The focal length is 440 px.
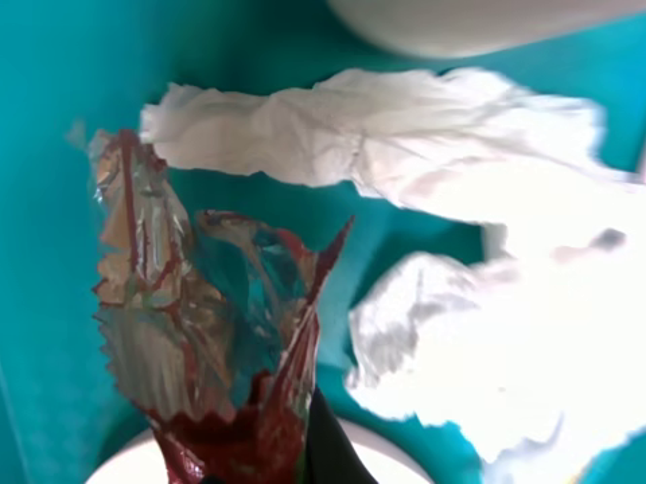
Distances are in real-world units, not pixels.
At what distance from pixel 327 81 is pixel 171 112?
48 mm

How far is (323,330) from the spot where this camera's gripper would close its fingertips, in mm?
71

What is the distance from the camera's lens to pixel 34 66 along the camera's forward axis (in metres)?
0.126

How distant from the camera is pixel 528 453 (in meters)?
0.184

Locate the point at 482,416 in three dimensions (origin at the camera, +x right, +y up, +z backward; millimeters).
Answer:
(58, -64, -164)

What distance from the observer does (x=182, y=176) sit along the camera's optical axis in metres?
0.139

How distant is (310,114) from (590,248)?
0.089m

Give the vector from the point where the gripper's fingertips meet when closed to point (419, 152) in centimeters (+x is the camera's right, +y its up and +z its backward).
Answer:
(3.3, 5.8, -2.4)

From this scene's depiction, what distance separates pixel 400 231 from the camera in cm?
14.8

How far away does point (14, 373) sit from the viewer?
18.0cm

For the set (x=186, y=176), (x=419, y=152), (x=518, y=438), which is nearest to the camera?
(x=419, y=152)

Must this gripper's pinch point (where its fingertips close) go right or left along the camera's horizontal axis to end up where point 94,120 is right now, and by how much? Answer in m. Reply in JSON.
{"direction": "left", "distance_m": 0.065}

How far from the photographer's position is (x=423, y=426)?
0.614 feet

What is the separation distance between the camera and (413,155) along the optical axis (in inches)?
4.69

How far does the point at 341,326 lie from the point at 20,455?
176mm

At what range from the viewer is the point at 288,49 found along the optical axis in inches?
4.89

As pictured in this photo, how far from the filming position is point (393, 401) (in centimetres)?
16.1

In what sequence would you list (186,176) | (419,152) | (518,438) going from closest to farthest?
1. (419,152)
2. (186,176)
3. (518,438)

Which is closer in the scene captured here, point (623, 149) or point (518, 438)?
point (623, 149)

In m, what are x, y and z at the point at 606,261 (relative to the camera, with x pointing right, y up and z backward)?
(0.082, -0.006, -0.132)

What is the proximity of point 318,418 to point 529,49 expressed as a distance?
11.4 cm

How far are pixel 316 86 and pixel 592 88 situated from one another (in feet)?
0.257

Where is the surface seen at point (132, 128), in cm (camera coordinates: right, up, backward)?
(-6.0, 3.6, -13.4)

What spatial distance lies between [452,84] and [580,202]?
48mm

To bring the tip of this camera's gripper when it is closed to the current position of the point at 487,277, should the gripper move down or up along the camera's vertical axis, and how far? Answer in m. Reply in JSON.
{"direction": "up", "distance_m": 0.023}

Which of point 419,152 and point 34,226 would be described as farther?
point 34,226

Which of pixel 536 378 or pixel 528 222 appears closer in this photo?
pixel 528 222
